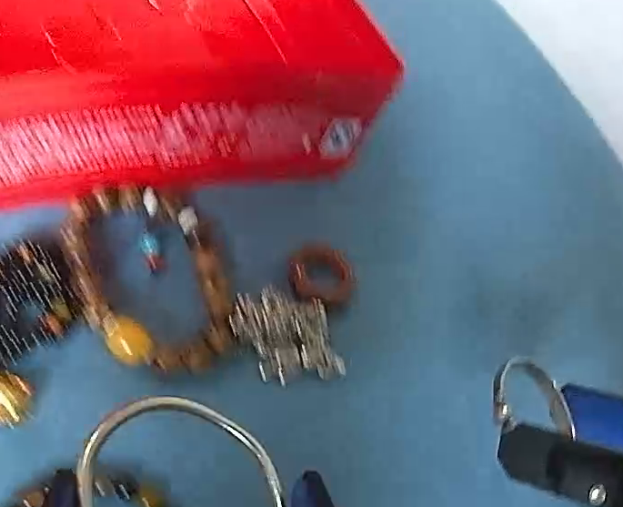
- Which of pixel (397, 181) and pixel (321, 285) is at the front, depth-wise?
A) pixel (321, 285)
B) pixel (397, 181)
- A
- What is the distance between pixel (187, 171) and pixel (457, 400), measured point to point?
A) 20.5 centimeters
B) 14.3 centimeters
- B
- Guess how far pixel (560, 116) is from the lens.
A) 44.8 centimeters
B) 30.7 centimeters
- A
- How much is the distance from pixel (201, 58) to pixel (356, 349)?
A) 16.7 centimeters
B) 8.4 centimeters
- A
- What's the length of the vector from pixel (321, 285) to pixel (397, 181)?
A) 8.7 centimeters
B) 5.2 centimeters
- A
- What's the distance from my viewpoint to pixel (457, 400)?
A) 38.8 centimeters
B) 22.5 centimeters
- B
